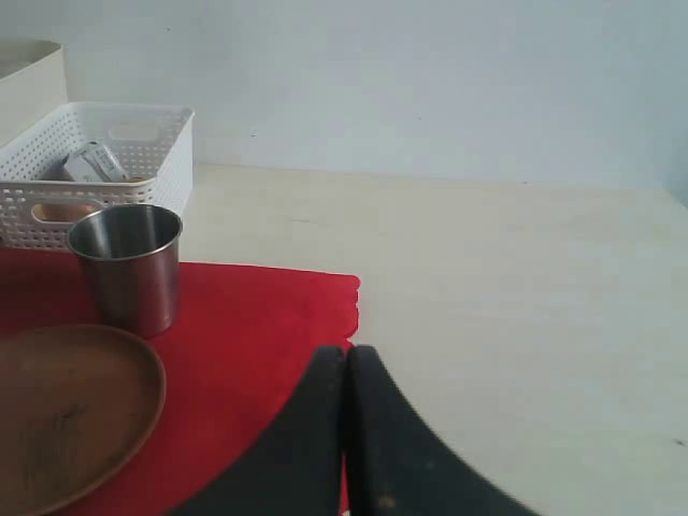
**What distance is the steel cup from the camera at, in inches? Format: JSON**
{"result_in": 13.9}

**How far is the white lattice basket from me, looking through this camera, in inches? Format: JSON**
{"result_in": 19.8}

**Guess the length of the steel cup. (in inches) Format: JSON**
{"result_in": 3.7}

